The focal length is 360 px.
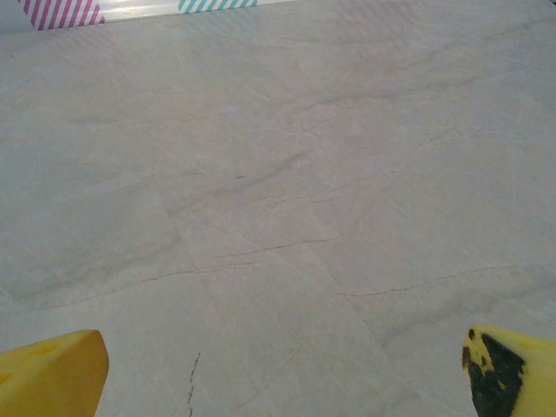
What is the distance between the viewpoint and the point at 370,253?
18.4cm

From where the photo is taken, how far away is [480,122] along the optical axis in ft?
0.783

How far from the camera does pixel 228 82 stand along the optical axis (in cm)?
30.0

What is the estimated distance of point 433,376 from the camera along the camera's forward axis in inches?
5.72

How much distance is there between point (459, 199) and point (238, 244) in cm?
12.6

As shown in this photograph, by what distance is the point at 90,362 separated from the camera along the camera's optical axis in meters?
0.087

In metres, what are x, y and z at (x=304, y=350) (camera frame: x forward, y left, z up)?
(0.157, -0.011, -0.062)

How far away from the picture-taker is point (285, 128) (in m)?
0.255

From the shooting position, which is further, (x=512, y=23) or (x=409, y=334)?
(x=512, y=23)

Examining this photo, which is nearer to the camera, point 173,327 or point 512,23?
point 173,327

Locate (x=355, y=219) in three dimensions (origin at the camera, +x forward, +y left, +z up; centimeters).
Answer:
(19.9, -4.3, -0.6)

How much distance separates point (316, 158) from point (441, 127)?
0.087m

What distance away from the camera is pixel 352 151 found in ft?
0.766

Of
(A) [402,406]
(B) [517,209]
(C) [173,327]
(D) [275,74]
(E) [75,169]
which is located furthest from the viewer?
(D) [275,74]

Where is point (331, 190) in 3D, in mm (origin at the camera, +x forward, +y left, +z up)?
(214, -32, 11)

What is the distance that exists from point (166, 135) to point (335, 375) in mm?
198

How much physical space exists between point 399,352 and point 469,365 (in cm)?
6.5

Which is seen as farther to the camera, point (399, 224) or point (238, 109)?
point (238, 109)

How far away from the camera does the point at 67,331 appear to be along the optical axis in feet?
0.568

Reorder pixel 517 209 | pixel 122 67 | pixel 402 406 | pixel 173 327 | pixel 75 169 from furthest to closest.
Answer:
pixel 122 67 → pixel 75 169 → pixel 517 209 → pixel 173 327 → pixel 402 406

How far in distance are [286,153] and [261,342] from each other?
0.125 meters

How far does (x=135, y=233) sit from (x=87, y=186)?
61mm

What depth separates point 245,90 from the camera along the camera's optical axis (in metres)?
0.290
